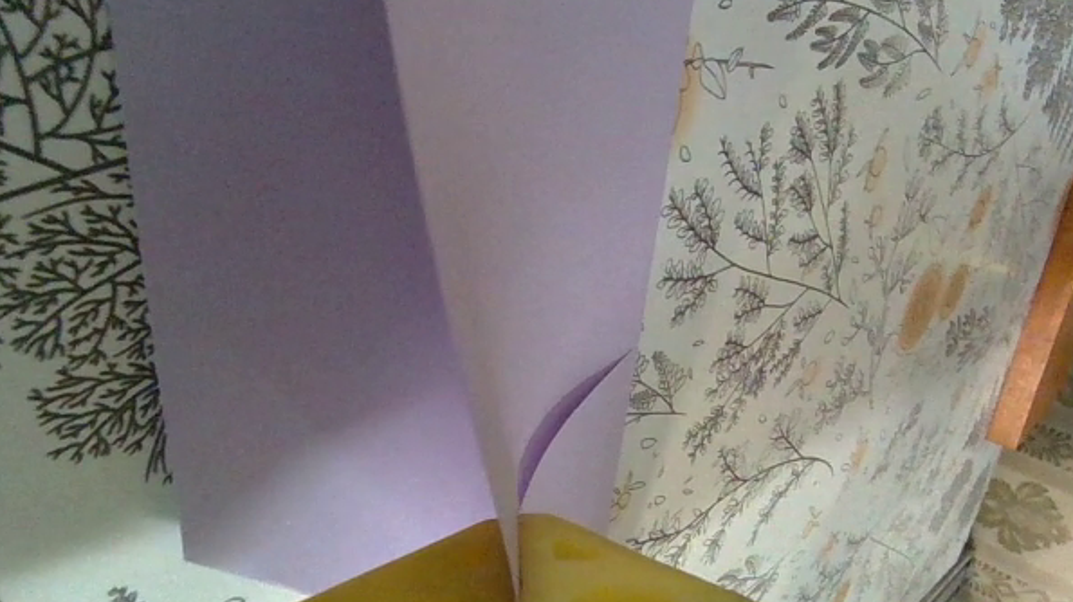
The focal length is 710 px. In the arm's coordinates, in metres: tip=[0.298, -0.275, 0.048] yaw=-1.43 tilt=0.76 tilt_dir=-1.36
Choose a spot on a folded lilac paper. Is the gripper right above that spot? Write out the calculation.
Folded lilac paper: at (520, 132)
Spot straight below the gripper: (386, 451)
Error right in the picture ~ 0.017 m
Error up in the picture ~ 0.051 m
Picture right, in the arm's axes = (cos(yaw), sin(yaw)) = (cos(-1.43), sin(-1.43)) = (0.140, -0.990)
Picture up, in the arm's axes = (-sin(yaw), cos(yaw)) = (0.990, 0.140)
Move = error right * picture right + error up * picture up = 0.017 * (0.140, -0.990) + 0.051 * (0.990, 0.140) = (0.053, -0.010) m
New position = tip + move = (0.298, -0.275) + (0.053, -0.010) = (0.351, -0.285) m
Length of the move = sqrt(0.053**2 + (-0.010)**2) = 0.054 m
Lined up (within 0.02 m)? 0.054 >= 0.02, so no
